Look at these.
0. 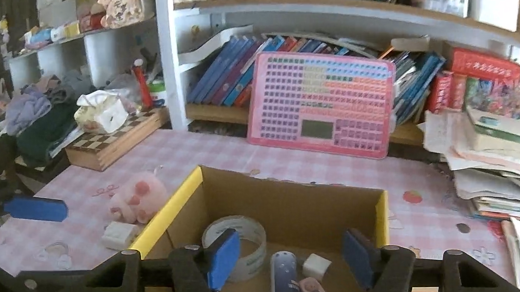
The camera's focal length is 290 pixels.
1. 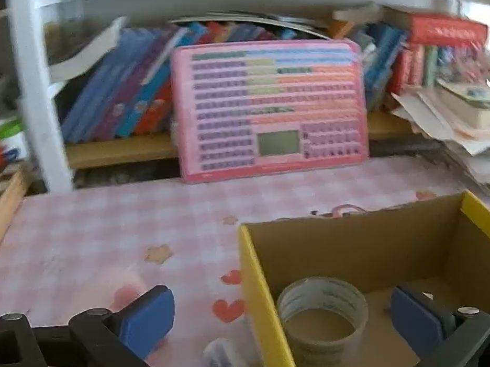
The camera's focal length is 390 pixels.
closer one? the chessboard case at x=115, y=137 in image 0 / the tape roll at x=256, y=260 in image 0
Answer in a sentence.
It's the tape roll.

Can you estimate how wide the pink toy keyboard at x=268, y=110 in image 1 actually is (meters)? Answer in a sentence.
I'd estimate 0.214 metres.

